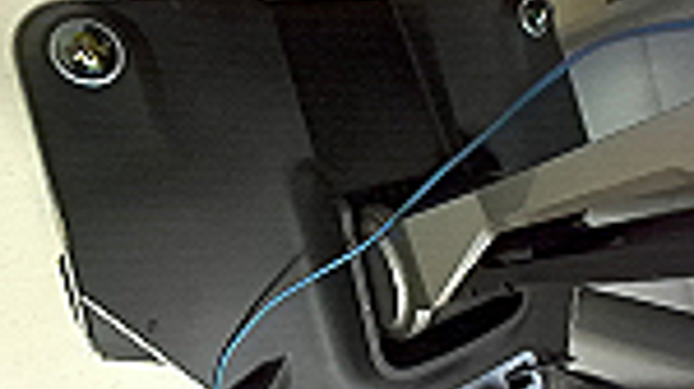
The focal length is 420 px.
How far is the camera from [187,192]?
1.248 ft

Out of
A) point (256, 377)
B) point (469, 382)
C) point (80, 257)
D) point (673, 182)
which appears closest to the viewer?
point (256, 377)

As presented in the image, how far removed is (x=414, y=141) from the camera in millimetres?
506

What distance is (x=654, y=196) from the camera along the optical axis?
0.234 metres

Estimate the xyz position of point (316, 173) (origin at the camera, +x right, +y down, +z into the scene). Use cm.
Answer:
(-2.9, -2.0, 41.1)

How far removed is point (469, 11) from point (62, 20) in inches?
17.57

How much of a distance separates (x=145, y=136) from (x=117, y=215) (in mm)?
73

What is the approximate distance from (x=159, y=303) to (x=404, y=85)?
1.196ft

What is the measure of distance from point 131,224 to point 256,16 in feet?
0.764

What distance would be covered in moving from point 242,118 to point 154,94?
0.259 feet

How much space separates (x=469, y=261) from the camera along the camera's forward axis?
0.346 m

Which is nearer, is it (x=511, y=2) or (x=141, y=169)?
(x=141, y=169)

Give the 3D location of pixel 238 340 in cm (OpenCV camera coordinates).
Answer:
(-9.5, 12.7, 36.5)

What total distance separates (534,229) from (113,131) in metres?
0.354

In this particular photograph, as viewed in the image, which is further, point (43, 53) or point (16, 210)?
point (16, 210)

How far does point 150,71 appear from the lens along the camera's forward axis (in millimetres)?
382

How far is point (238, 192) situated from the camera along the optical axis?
0.392 metres

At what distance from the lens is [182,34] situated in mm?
396

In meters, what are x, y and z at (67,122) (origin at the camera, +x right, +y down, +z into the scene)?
(-0.234, -0.060, 0.353)

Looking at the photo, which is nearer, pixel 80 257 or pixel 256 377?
pixel 256 377

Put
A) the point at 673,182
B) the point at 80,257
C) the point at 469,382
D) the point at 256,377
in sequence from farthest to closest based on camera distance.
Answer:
1. the point at 469,382
2. the point at 80,257
3. the point at 673,182
4. the point at 256,377

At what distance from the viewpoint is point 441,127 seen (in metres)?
0.517

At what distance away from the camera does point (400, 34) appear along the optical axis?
53.8 cm
